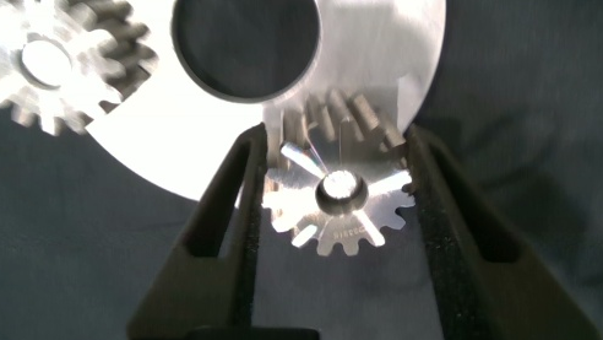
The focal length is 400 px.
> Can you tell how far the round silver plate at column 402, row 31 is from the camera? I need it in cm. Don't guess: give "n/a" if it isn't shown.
14.0 cm
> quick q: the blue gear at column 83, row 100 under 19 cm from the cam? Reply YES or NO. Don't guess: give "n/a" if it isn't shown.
n/a
